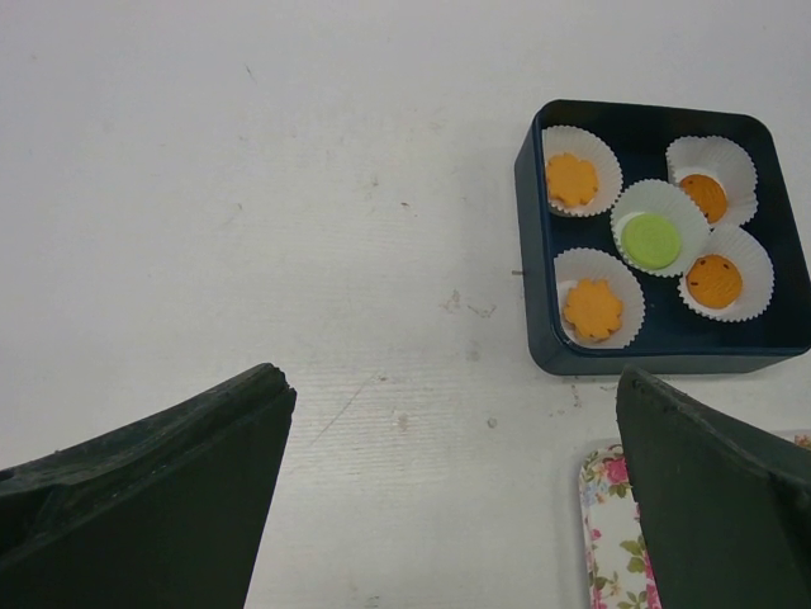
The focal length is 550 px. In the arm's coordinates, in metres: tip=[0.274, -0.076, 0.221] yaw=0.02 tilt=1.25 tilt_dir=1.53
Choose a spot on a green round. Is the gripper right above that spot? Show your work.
Green round: pixel (650, 241)
Spot straight below the gripper: (402, 456)
Offset right in the picture ≈ 0.178 m
Offset up in the picture ≈ 0.159 m
Picture right, in the arm's axes = (cos(yaw), sin(yaw)) = (cos(0.02), sin(0.02)) = (1.000, 0.020)
Picture up, in the arm's axes = (-sin(yaw), cos(yaw)) = (-0.020, 1.000)
Move = offset right · picture right + offset up · picture up = 0.178 · (1.000, 0.020) + 0.159 · (-0.020, 1.000) = (0.175, 0.163) m
Target = tip + move = (0.274, -0.076) + (0.175, 0.163) = (0.449, 0.087) m
Distance to move = √(0.175² + 0.163²) = 0.239 m
Lined up (within 0.02 m)? 0.239 ≥ 0.02, so no
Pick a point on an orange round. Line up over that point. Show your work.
Orange round: pixel (714, 278)
Spot straight below the gripper: (402, 456)
Offset right in the picture ≈ 0.227 m
Offset up in the picture ≈ 0.133 m
Picture right, in the arm's axes = (cos(yaw), sin(yaw)) = (cos(0.02), sin(0.02)) = (1.000, 0.020)
Picture up, in the arm's axes = (-sin(yaw), cos(yaw)) = (-0.020, 1.000)
Move = offset right · picture right + offset up · picture up = 0.227 · (1.000, 0.020) + 0.133 · (-0.020, 1.000) = (0.224, 0.138) m
Target = tip + move = (0.274, -0.076) + (0.224, 0.138) = (0.498, 0.062) m
Distance to move = √(0.224² + 0.138²) = 0.263 m
Lined up to begin with (within 0.02 m)? 0.263 ≥ 0.02, so no
